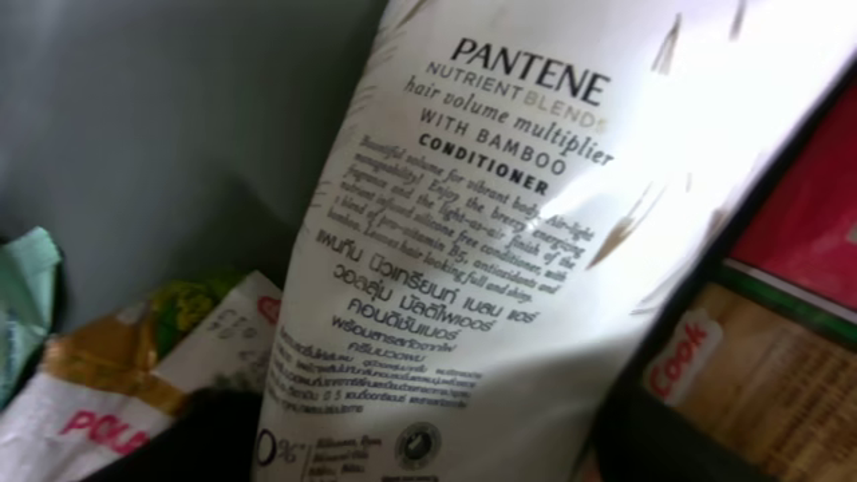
Once the image is turned upside down by a half-turn rotation, is the pale green packet @ (31, 259) on the left or right of the white Pantene conditioner tube?
Answer: right
To spot the pale green packet @ (31, 259) near the end of an edge-to-edge sweep of the photo, should the sweep begin at the right or left edge?
Answer: right
If a depth map placed the white Pantene conditioner tube at the distance where the pale green packet @ (31, 259) really is, would the mapped distance for the white Pantene conditioner tube be too low or too high?
Answer: too high
